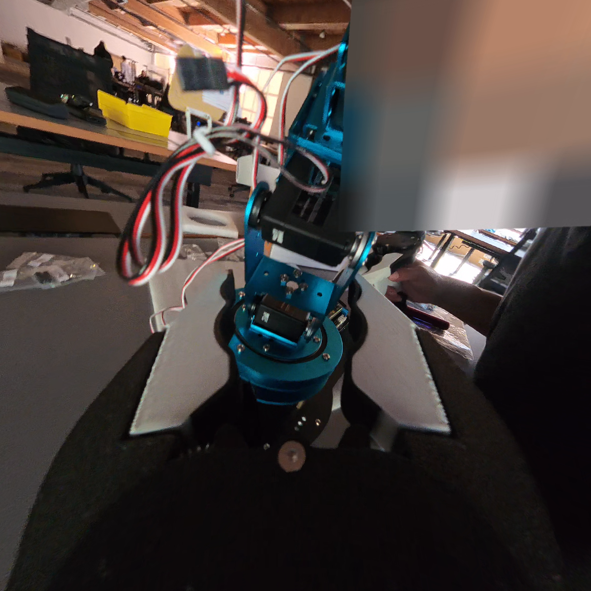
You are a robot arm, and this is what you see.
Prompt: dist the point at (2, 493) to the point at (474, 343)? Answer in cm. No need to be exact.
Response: 65 centimetres

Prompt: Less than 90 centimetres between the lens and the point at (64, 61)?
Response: no

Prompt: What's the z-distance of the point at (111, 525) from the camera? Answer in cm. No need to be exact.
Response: 4 centimetres

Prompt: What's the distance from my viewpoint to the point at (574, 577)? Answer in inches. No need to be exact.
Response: 8 inches

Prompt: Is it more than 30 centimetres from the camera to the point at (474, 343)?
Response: yes

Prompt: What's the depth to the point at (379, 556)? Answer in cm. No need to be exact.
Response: 4 centimetres

